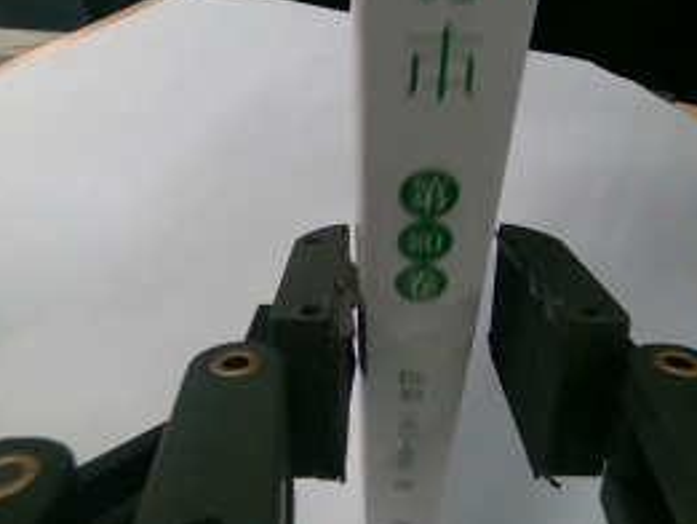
Query: I want the one farther from the camera, pixel (591, 402) or pixel (54, 380).
Result: Pixel (54, 380)
Query: I want the one farther from the camera, pixel (265, 429) or pixel (84, 6).
Result: Pixel (84, 6)
Query: I want the one farther from the camera, pixel (482, 73) or pixel (185, 356).
Result: Pixel (185, 356)
Query: What distance separates pixel (692, 517) from the camera? (in centimeters)
Result: 5.1 centimeters
Query: Not the pixel distance, the real one: how far is pixel (482, 73) from pixel (265, 429)? (in centimeters)
Result: 4.7 centimeters
Query: Pixel (54, 380) to pixel (591, 402), how far? (in centimeters)
Result: 22.7 centimeters
